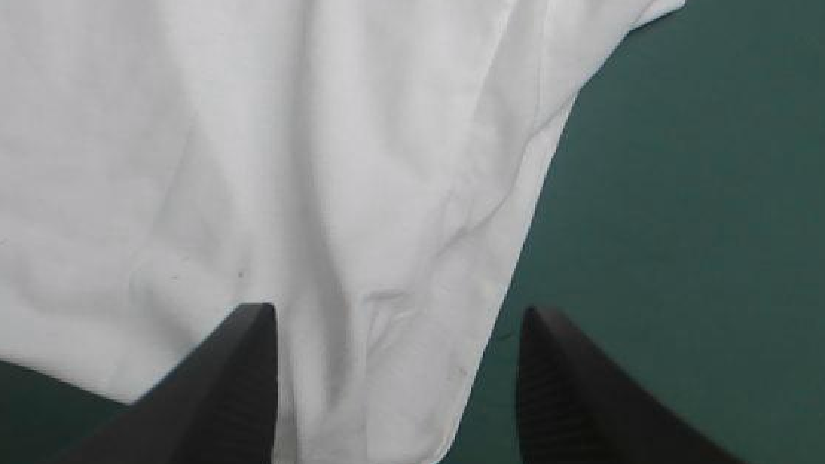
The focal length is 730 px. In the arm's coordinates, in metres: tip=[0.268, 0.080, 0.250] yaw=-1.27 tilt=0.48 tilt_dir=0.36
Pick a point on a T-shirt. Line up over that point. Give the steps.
T-shirt: at (228, 73)
Going straight down, the gripper lands at: (403, 300)
Offset right in the image ≈ -0.071 m
Offset up in the image ≈ 0.087 m
Image right, in the arm's axes = (cos(yaw), sin(yaw)) = (cos(-1.27), sin(-1.27)) = (0.296, -0.955)
Image up, in the arm's axes = (-sin(yaw), cos(yaw)) = (0.955, 0.296)
Move = offset right × image right + offset up × image up = -0.071 × (0.296, -0.955) + 0.087 × (0.955, 0.296) = (0.062, 0.094) m
New position = tip + move = (0.268, 0.080) + (0.062, 0.094) = (0.330, 0.174) m
Distance to move = √(0.062² + 0.094²) = 0.113 m
Lined up to begin with (within 0.02 m)? 0.113 ≥ 0.02, so no
